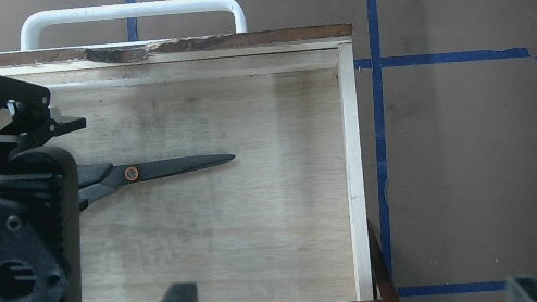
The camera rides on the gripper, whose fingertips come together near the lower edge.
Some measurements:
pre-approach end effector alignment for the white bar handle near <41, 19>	209 mm left, then 100 mm up
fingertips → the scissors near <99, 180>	286 mm
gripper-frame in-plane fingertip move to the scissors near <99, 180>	176 mm left, then 22 mm down
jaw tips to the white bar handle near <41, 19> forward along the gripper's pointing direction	214 mm
